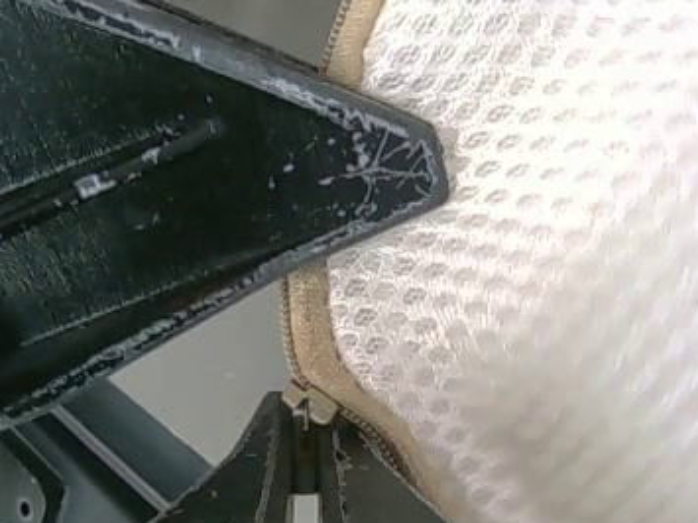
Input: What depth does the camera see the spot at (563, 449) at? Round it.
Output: Its depth is about 4 inches.
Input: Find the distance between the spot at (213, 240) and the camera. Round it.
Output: The spot at (213, 240) sits about 4 inches away.
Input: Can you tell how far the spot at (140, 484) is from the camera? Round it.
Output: Around 12 inches.
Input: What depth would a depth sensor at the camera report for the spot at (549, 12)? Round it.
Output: Maybe 4 inches.
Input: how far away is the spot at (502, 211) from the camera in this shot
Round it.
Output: Depth: 4 inches.
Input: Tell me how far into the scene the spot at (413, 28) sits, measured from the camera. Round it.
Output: It's about 4 inches away.
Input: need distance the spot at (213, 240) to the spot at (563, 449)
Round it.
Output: Approximately 2 inches.
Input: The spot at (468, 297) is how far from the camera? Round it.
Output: Somewhere near 4 inches.
